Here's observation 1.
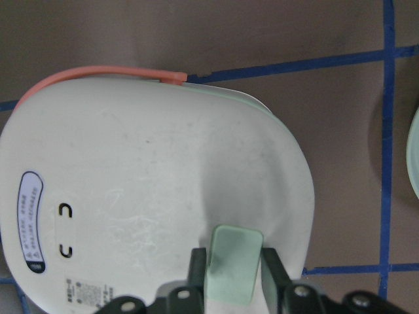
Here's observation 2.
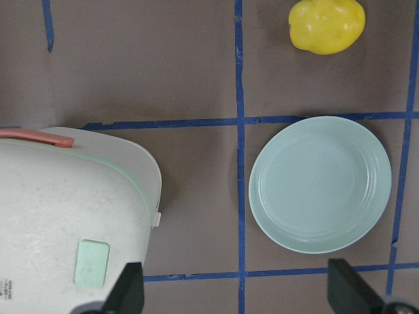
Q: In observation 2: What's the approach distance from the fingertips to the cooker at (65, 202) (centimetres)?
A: About 8.9 cm.
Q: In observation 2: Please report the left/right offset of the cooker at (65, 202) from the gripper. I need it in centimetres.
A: 13.1 cm to the left.
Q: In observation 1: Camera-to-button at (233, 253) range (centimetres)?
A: About 15.8 cm.
